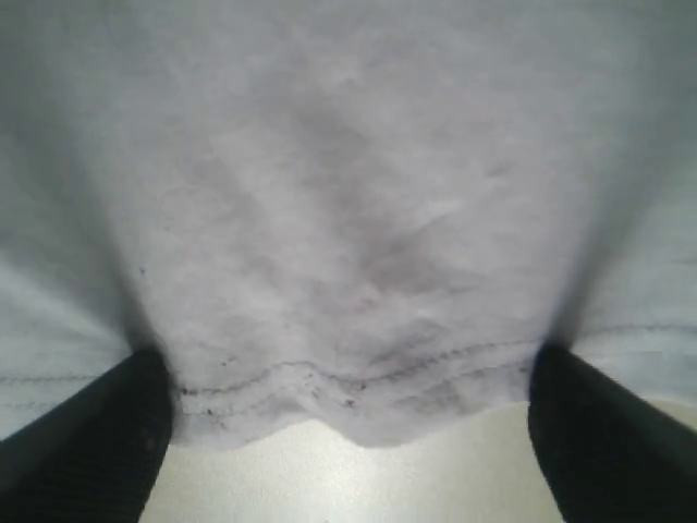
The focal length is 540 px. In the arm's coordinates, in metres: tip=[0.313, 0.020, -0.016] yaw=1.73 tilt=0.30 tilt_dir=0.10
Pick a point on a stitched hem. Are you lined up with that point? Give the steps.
Stitched hem: at (349, 392)
Going straight down, the gripper lands at: (353, 391)
Offset right in the image ~ -0.001 m
Offset up in the image ~ 0.001 m
Image right, in the arm's axes = (cos(yaw), sin(yaw)) = (cos(1.73), sin(1.73)) = (-0.159, 0.987)
Image up, in the arm's axes = (-sin(yaw), cos(yaw)) = (-0.987, -0.159)
Move = offset right * image right + offset up * image up = -0.001 * (-0.159, 0.987) + 0.001 * (-0.987, -0.159) = (-0.001, -0.001) m
New position = tip + move = (0.313, 0.020) + (-0.001, -0.001) = (0.312, 0.019) m
Distance to move = sqrt((-0.001)**2 + (-0.001)**2) = 0.001 m
Lined up (within 0.02 m)? 0.001 < 0.02, so yes
